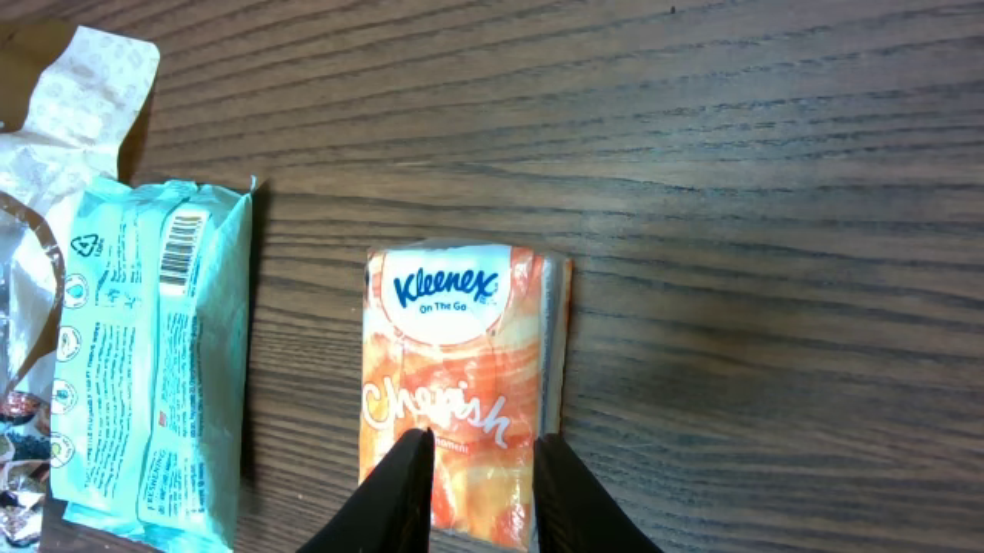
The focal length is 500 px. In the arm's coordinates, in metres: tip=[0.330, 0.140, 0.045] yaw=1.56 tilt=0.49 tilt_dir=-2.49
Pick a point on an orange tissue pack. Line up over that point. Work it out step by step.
Orange tissue pack: pixel (500, 281)
Where the gripper would land: (506, 434)
Offset right in the picture ≈ -0.002 m
Offset up in the picture ≈ 0.033 m
Picture right, in the arm's axes = (cos(yaw), sin(yaw)) = (cos(1.56), sin(1.56)) = (0.011, 1.000)
Picture up, in the arm's axes = (-sin(yaw), cos(yaw)) = (-1.000, 0.011)
Move = offset right × picture right + offset up × picture up = -0.002 × (0.011, 1.000) + 0.033 × (-1.000, 0.011) = (-0.033, -0.002) m
Goal = tip + move = (0.330, 0.140) + (-0.033, -0.002) = (0.297, 0.138) m
Distance to move = √((-0.033)² + (-0.002)²) = 0.033 m
Lined up before the move (within 0.02 m)? 0.033 ≥ 0.02, so no
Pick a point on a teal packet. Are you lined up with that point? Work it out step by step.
Teal packet: pixel (156, 306)
Where the gripper would land: (506, 434)
Offset right in the picture ≈ -0.132 m
Offset up in the picture ≈ 0.020 m
Picture right, in the arm's axes = (cos(yaw), sin(yaw)) = (cos(1.56), sin(1.56)) = (0.011, 1.000)
Picture up, in the arm's axes = (-sin(yaw), cos(yaw)) = (-1.000, 0.011)
Move = offset right × picture right + offset up × picture up = -0.132 × (0.011, 1.000) + 0.020 × (-1.000, 0.011) = (-0.021, -0.132) m
Goal = tip + move = (0.330, 0.140) + (-0.021, -0.132) = (0.309, 0.008) m
Distance to move = √((-0.021)² + (-0.132)²) = 0.134 m
Lined up (within 0.02 m)? 0.134 ≥ 0.02, so no
